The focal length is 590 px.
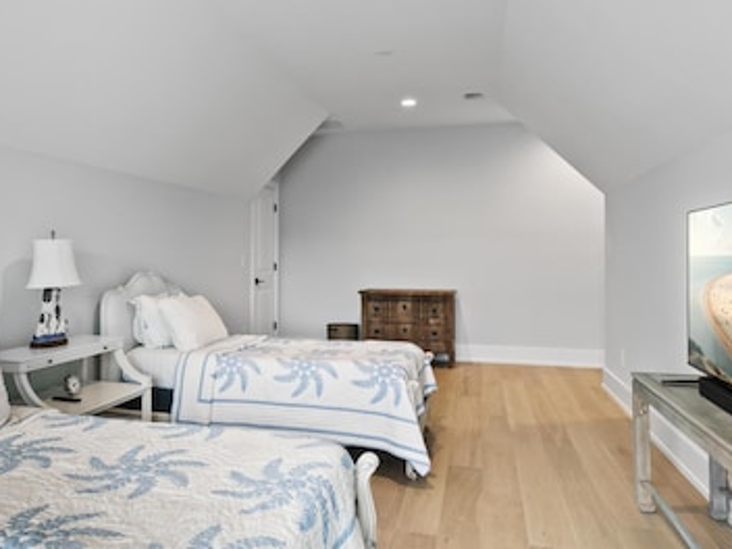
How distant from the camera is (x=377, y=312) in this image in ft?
22.1

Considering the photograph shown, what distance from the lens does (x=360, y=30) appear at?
3582mm

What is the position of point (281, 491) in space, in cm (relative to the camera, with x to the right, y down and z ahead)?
(-24, 60, 167)

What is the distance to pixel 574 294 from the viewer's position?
678 cm

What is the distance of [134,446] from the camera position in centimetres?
196

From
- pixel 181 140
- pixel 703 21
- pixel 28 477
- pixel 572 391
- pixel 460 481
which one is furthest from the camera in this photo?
pixel 572 391

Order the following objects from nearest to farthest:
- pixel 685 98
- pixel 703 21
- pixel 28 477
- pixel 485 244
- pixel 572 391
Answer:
pixel 28 477 < pixel 703 21 < pixel 685 98 < pixel 572 391 < pixel 485 244

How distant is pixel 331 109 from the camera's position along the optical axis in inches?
222

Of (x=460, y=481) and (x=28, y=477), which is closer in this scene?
(x=28, y=477)

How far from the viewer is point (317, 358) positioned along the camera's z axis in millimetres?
3701

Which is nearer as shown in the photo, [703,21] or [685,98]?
[703,21]

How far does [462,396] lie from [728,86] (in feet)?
11.4

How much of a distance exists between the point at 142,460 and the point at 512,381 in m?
4.68

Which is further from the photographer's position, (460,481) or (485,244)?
(485,244)

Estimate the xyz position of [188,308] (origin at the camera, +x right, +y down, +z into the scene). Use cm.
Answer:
(-128, 24, 408)

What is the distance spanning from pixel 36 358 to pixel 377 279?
481 cm

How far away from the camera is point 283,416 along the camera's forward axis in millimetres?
3468

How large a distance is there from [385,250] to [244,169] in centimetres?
232

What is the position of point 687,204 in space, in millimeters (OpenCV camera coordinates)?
(1738, -403, 3565)

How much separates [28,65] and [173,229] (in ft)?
7.62

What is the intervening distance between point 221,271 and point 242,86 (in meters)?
2.18

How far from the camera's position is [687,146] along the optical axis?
3.46 m

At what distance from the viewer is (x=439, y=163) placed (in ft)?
22.8
